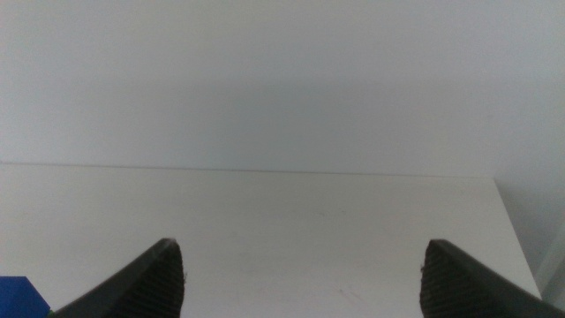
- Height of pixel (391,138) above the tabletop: 6.9cm
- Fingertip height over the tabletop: 33.4cm
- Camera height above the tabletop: 43.3cm
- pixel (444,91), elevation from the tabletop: 14.6cm
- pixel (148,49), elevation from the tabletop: 21.3cm
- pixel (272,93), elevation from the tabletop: 14.4cm
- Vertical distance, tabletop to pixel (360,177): 0.0cm
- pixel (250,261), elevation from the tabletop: 0.0cm
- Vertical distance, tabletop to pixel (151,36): 23.2cm
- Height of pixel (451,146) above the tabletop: 5.4cm
